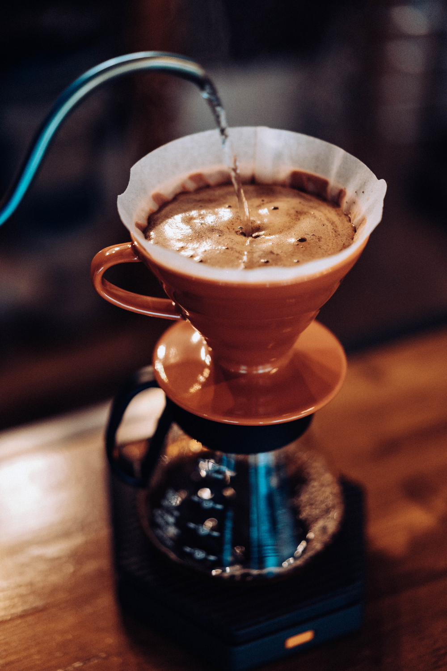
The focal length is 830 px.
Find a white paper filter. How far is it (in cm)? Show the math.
Location: (260, 167)
Opposite edges: (118, 197), (385, 187)
Span in pixels = √((385 - 118)² + (197 - 187)²) = 267 px
Real span ≈ 12.5 cm
Distance = focal length · real span / span in pixels = 830 · 12.5 / 267 = 38.9 cm
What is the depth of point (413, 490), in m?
0.509
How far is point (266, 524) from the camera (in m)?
0.448
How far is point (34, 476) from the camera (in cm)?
52.2
